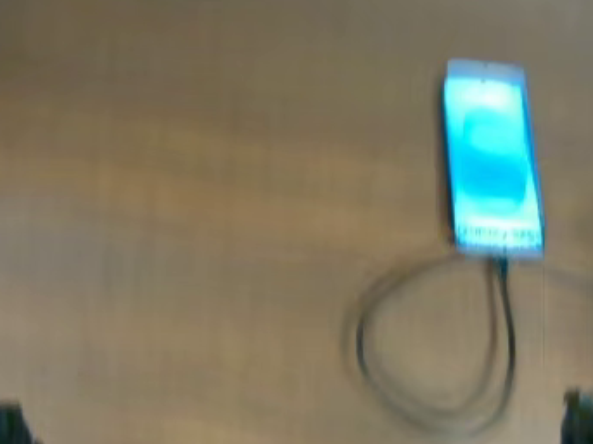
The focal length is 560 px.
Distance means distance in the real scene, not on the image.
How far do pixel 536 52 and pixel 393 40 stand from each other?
0.141 meters

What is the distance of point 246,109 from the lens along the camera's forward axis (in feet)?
1.508

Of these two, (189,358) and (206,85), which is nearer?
(189,358)

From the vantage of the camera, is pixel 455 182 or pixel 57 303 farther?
pixel 455 182

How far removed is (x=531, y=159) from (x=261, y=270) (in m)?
0.245

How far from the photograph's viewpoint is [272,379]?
1.260 ft

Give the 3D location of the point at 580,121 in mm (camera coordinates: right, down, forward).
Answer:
(256, -91, 505)

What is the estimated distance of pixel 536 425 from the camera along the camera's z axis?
39.8cm

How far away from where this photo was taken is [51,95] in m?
0.439

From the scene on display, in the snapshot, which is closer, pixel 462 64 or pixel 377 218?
pixel 377 218

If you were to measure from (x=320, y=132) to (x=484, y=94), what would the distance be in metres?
0.151

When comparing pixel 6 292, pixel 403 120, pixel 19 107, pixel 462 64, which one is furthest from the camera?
pixel 462 64

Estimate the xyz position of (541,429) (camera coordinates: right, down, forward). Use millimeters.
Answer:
(177, 150, 398)

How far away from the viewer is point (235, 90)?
0.464 meters

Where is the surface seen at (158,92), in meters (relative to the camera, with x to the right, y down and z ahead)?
(-0.111, -0.104, 0.453)

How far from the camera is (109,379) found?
369 mm

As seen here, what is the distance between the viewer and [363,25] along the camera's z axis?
1.674ft

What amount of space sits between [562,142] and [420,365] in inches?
9.62

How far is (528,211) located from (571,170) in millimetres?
75

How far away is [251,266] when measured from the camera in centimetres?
41.1

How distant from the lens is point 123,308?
0.387 m

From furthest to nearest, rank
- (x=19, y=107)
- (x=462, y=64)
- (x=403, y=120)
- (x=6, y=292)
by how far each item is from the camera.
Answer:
(x=462, y=64)
(x=403, y=120)
(x=19, y=107)
(x=6, y=292)

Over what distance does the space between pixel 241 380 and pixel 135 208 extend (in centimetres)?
14.7
